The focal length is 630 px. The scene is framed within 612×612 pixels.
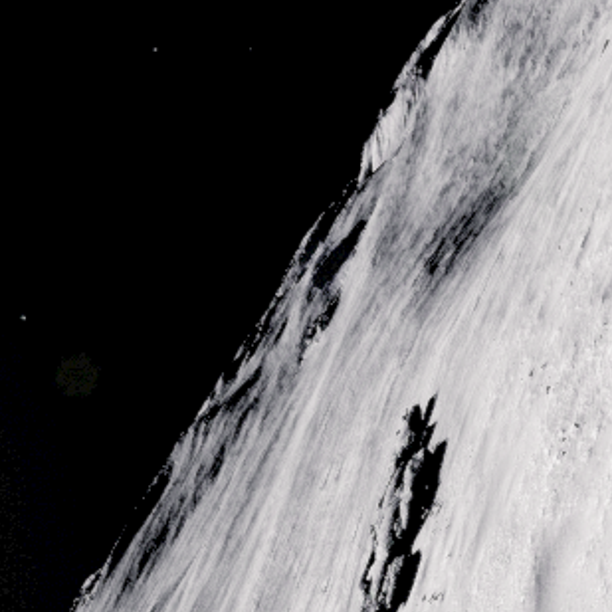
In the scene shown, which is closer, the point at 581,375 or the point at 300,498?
the point at 581,375

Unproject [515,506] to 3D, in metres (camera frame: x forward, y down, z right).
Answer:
(6.60, 1.96, 1.96)

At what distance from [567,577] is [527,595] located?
78 cm

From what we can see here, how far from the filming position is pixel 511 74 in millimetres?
77476

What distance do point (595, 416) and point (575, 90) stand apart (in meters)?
40.0

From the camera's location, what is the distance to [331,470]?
37.7m

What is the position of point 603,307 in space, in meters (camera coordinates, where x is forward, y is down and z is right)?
(6.94, 0.04, 2.83)

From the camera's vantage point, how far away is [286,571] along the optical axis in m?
37.6

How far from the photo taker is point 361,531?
24.7 m

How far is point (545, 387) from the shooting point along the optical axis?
7.57 m

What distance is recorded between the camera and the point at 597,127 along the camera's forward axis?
13824mm

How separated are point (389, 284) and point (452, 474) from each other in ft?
195

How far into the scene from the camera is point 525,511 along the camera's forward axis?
621 cm

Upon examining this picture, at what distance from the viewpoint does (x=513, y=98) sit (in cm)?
6965

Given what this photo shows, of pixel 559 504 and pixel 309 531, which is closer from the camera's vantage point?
pixel 559 504

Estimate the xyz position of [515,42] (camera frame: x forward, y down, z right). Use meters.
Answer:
(84.63, -31.75, 24.33)

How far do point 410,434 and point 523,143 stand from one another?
38062 mm

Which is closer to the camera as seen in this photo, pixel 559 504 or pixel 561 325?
pixel 559 504

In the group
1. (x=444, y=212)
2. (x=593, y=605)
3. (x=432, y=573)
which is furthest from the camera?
(x=444, y=212)

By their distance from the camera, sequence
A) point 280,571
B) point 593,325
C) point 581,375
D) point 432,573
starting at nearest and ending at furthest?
point 581,375, point 593,325, point 432,573, point 280,571

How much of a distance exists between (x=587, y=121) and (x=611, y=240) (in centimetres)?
1091

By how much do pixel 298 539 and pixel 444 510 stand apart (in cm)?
3009

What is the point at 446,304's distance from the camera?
29250 mm
